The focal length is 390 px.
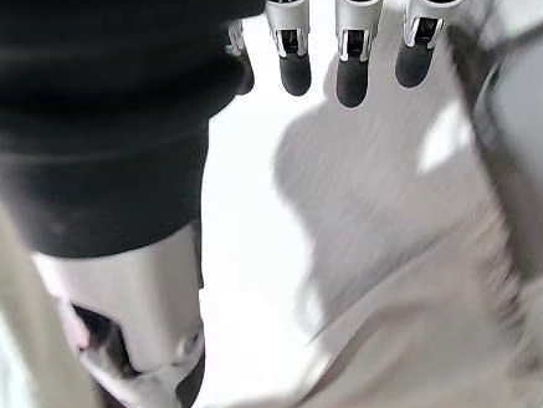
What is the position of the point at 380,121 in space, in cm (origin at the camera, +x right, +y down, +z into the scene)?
(10.3, -7.8, 36.0)

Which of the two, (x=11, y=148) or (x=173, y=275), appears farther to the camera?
(x=173, y=275)

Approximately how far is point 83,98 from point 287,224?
0.289 m

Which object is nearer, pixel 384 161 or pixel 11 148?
pixel 11 148

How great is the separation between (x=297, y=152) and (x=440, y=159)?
5.65 inches

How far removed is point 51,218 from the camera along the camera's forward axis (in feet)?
0.285

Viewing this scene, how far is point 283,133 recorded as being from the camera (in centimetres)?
35.1

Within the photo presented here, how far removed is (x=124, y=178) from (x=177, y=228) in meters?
0.017

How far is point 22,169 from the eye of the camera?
0.268 ft

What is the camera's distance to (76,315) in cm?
11.1

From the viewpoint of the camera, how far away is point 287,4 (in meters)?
0.144

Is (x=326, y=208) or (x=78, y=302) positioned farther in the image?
(x=326, y=208)

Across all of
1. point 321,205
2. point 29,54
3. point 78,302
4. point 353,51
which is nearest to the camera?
point 29,54

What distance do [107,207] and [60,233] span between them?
0.013m

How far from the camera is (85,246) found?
0.090 m

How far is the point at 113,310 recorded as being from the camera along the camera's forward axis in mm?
111

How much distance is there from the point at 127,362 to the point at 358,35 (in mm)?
160

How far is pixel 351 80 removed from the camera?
190mm

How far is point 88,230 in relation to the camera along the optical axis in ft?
0.290

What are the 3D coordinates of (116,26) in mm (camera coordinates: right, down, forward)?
(-26, -30, 67)

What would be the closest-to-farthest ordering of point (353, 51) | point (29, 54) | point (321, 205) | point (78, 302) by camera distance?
point (29, 54) → point (78, 302) → point (353, 51) → point (321, 205)

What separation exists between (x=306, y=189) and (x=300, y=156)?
0.102ft

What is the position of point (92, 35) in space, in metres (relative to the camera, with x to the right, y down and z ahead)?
(-0.030, -0.028, 0.067)
